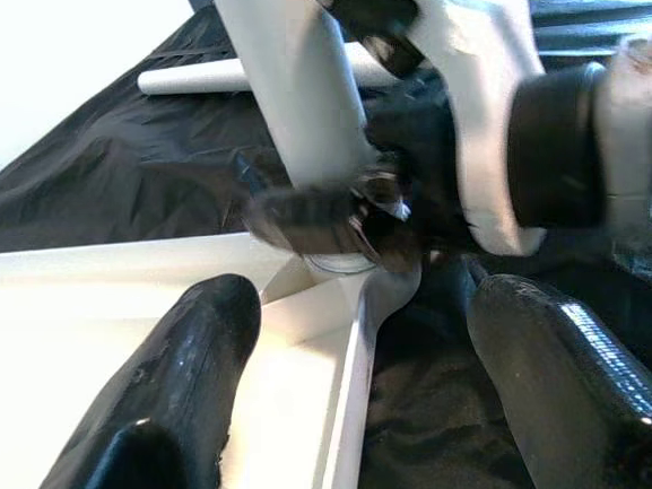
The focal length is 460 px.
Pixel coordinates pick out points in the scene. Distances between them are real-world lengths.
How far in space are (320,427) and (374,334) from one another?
0.138 ft

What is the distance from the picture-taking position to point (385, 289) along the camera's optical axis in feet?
0.60

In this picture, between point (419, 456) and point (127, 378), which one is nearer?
point (127, 378)

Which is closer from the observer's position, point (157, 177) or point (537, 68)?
point (537, 68)

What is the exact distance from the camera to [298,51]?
0.492 feet

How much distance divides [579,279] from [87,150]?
0.37 meters

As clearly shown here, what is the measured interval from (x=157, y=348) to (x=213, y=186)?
22.9 centimetres

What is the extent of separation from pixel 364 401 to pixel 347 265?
5.0 centimetres

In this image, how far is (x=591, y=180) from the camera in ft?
0.36

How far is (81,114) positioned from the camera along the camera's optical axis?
0.48 metres

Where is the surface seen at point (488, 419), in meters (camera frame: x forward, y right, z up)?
(0.156, 0.056, -0.060)

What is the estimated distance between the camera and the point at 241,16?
14.7 cm

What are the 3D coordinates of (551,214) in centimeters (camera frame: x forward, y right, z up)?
(11.9, 5.9, 0.8)

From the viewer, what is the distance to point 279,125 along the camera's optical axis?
0.17 metres

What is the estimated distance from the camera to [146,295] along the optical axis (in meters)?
0.22

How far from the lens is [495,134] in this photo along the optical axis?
0.12m

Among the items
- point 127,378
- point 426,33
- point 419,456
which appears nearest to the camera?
point 127,378

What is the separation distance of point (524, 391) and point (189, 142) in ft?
1.05

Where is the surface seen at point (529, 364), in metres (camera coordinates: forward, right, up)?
(0.076, 0.034, -0.020)

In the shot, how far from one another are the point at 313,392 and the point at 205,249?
0.08 m

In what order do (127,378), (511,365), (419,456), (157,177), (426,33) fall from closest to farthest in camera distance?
(127,378), (511,365), (426,33), (419,456), (157,177)

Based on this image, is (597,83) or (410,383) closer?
(597,83)

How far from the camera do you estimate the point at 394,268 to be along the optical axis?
158mm
